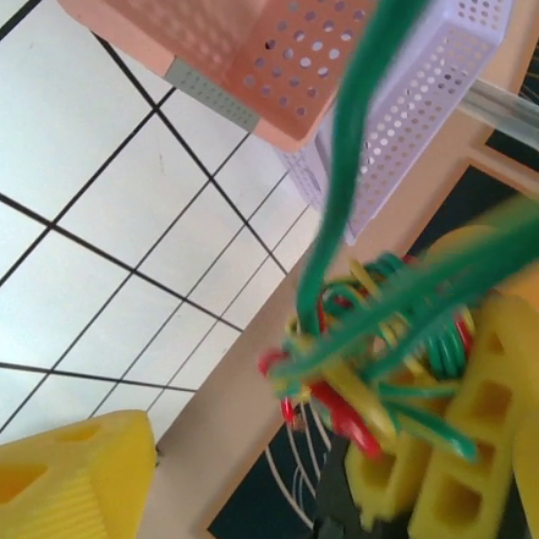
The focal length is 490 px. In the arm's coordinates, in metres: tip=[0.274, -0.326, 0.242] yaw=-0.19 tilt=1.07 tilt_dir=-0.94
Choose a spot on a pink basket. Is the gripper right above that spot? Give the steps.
Pink basket: pixel (257, 37)
Spot straight below the gripper: left of the image
Error right in the image ≈ 0.195 m
Error up in the image ≈ -0.136 m
Image right, in the arm's axes = (cos(yaw), sin(yaw)) = (cos(-0.19), sin(-0.19)) = (0.982, -0.189)
Image up, in the arm's axes = (-sin(yaw), cos(yaw)) = (0.189, 0.982)
Move = error right * image right + error up * image up = 0.195 * (0.982, -0.189) + (-0.136) * (0.189, 0.982) = (0.166, -0.170) m
Goal = tip + move = (0.274, -0.326) + (0.166, -0.170) = (0.440, -0.496) m
Length of the move = sqrt(0.166^2 + (-0.170)^2) = 0.238 m
Lined up (within 0.02 m)? 0.238 >= 0.02, so no
